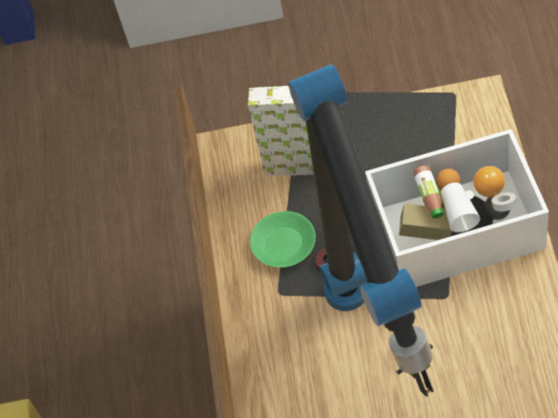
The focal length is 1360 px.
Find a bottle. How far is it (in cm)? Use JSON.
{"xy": [428, 191], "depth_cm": 333.6}
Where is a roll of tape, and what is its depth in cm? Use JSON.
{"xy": [504, 201], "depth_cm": 336.1}
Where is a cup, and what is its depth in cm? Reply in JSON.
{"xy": [459, 208], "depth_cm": 328.2}
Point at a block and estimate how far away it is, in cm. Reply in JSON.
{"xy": [423, 223], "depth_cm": 334.1}
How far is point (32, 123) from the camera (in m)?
4.971
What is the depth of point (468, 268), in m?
3.370
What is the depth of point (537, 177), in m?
4.556
